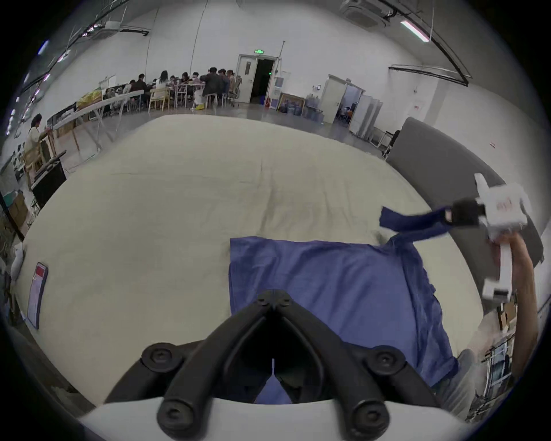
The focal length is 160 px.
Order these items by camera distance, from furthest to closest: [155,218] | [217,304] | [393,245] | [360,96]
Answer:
[360,96], [393,245], [155,218], [217,304]

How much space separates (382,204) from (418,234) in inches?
9.63

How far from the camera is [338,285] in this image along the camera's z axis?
26.9 centimetres

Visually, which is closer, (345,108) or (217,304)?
(217,304)

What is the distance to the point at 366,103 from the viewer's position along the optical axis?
182.30 inches

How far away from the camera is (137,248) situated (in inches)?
8.92

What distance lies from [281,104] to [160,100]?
13.781ft

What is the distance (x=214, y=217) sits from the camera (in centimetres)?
32.3

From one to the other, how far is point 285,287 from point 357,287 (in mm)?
143

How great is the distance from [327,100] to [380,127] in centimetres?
283.3

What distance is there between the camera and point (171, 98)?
3346mm

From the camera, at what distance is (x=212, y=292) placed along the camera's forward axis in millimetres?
220

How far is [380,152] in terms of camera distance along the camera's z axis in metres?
4.774

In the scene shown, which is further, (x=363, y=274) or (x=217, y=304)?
(x=363, y=274)

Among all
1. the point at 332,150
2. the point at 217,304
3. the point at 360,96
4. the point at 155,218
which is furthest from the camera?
the point at 360,96

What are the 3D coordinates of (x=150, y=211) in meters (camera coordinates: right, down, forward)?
(-0.277, -0.022, 0.291)

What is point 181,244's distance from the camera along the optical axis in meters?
0.262

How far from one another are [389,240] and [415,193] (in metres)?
0.850

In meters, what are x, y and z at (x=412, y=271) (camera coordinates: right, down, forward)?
(0.367, 0.135, 0.322)

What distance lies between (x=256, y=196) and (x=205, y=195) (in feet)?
0.415

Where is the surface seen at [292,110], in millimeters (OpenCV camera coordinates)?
(617, -4126, 5188)

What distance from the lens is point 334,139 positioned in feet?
13.114

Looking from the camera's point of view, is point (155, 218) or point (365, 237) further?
point (365, 237)
